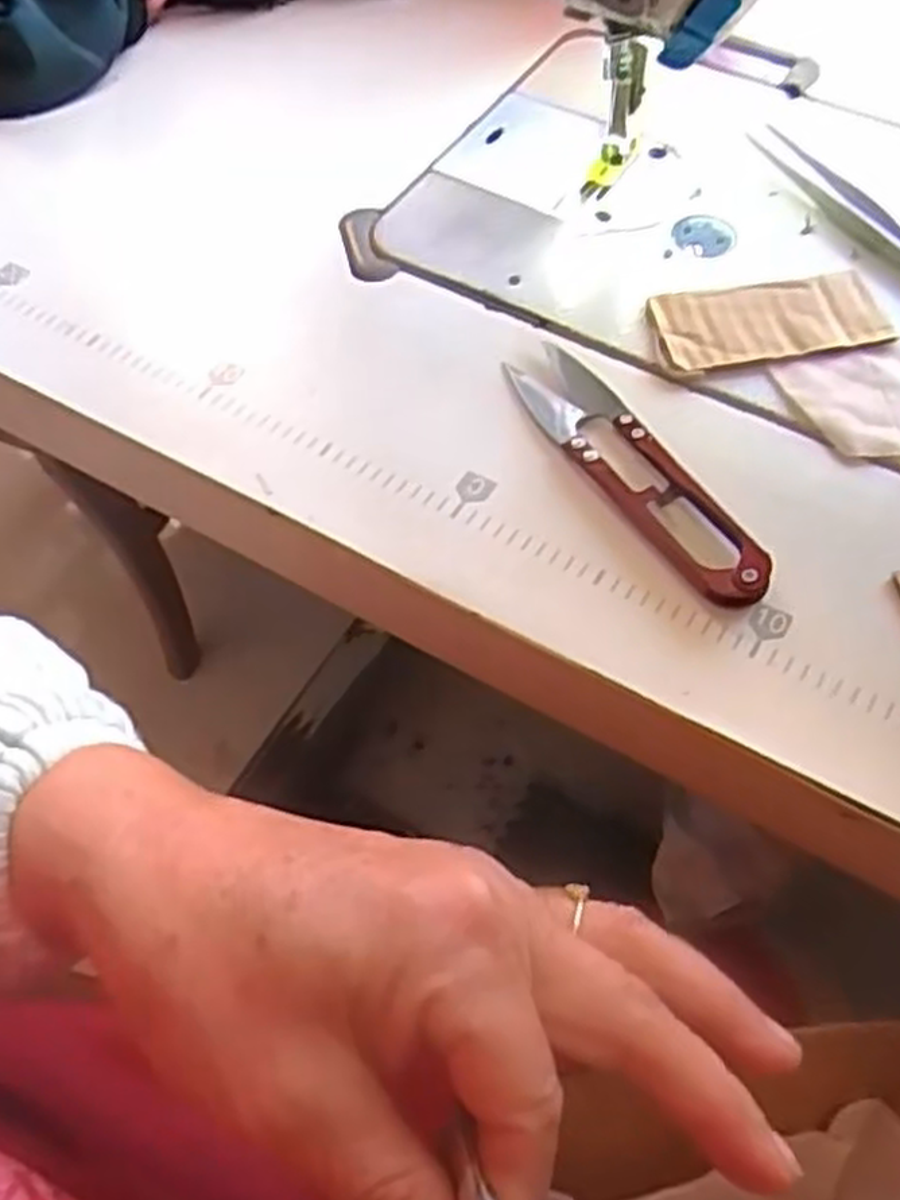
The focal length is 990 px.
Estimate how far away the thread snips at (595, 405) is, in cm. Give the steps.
Endpoints: (510, 364), (745, 607)
Real span ≈ 10.6 cm
Apparent span = √((745 - 510)² + (607 - 364)²) = 338 px
Distance = focal length × real span / apparent span = 990 × 10.6 / 338 = 31.0 cm
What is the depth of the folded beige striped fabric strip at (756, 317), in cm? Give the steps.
Endpoints: (654, 338), (883, 309)
Real span ≈ 8.1 cm
Apparent span = √((883 - 654)² + (338 - 309)²) = 231 px
Distance = focal length × real span / apparent span = 990 × 8.1 / 231 = 34.7 cm
